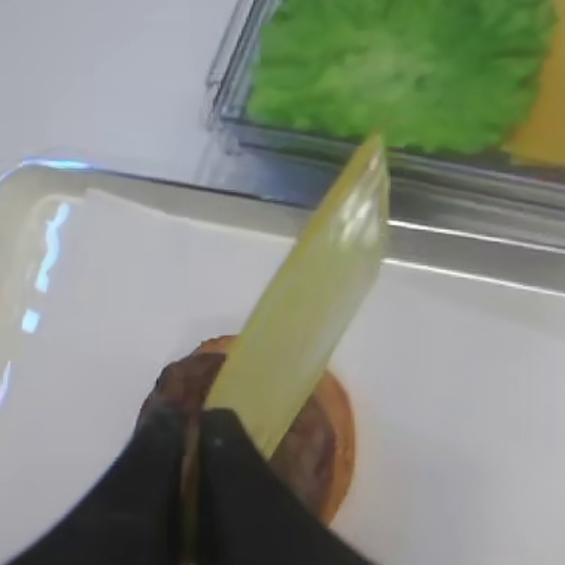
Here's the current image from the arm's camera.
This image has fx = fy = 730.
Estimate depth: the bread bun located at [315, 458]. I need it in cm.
28.3 cm.
